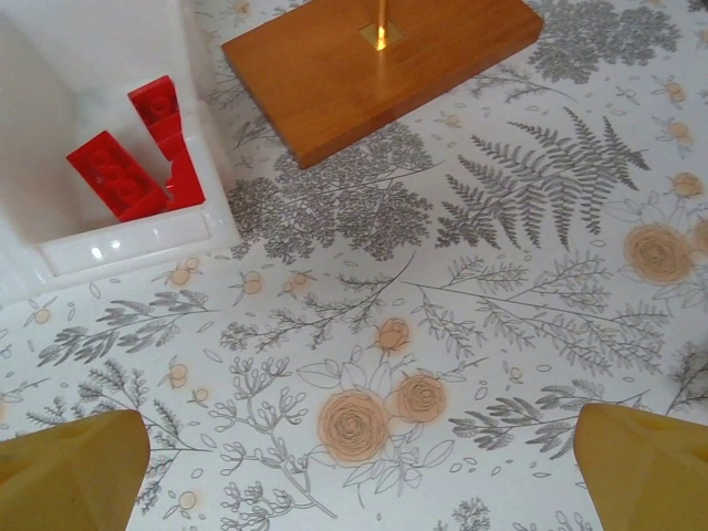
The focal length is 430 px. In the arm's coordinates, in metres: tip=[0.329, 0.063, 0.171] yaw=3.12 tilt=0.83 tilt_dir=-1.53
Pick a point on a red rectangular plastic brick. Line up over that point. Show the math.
Red rectangular plastic brick: pixel (116, 177)
Where the gripper would land: (378, 438)
Offset right in the picture ≈ -0.164 m
Offset up in the picture ≈ 0.158 m
Picture right, in the arm's axes = (cos(yaw), sin(yaw)) = (cos(3.12), sin(3.12)) = (-1.000, 0.022)
Picture up, in the arm's axes = (-sin(yaw), cos(yaw)) = (-0.022, -1.000)
Move = offset right · picture right + offset up · picture up = -0.164 · (-1.000, 0.022) + 0.158 · (-0.022, -1.000) = (0.161, -0.162) m
New position = tip + move = (0.329, 0.063) + (0.161, -0.162) = (0.490, -0.099) m
Length of the move = √(0.161² + (-0.162)²) = 0.228 m
Already lined up (within 0.02 m)? 0.228 ≥ 0.02, so no
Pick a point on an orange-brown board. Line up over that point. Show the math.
Orange-brown board: pixel (323, 85)
Where the gripper would land: (378, 438)
Offset right in the picture ≈ -0.031 m
Offset up in the picture ≈ 0.230 m
Picture right, in the arm's axes = (cos(yaw), sin(yaw)) = (cos(3.12), sin(3.12)) = (-1.000, 0.022)
Picture up, in the arm's axes = (-sin(yaw), cos(yaw)) = (-0.022, -1.000)
Move = offset right · picture right + offset up · picture up = -0.031 · (-1.000, 0.022) + 0.230 · (-0.022, -1.000) = (0.026, -0.231) m
New position = tip + move = (0.329, 0.063) + (0.026, -0.231) = (0.355, -0.168) m
Length of the move = √(0.026² + (-0.231)²) = 0.232 m
Already lined up (within 0.02 m)? 0.232 ≥ 0.02, so no
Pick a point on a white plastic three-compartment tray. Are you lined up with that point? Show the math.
White plastic three-compartment tray: pixel (74, 55)
Where the gripper would land: (378, 438)
Offset right in the picture ≈ -0.202 m
Offset up in the picture ≈ 0.248 m
Picture right, in the arm's axes = (cos(yaw), sin(yaw)) = (cos(3.12), sin(3.12)) = (-1.000, 0.022)
Picture up, in the arm's axes = (-sin(yaw), cos(yaw)) = (-0.022, -1.000)
Move = offset right · picture right + offset up · picture up = -0.202 · (-1.000, 0.022) + 0.248 · (-0.022, -1.000) = (0.197, -0.252) m
New position = tip + move = (0.329, 0.063) + (0.197, -0.252) = (0.526, -0.189) m
Length of the move = √(0.197² + (-0.252)²) = 0.320 m
Lined up (within 0.02 m)? 0.320 ≥ 0.02, so no
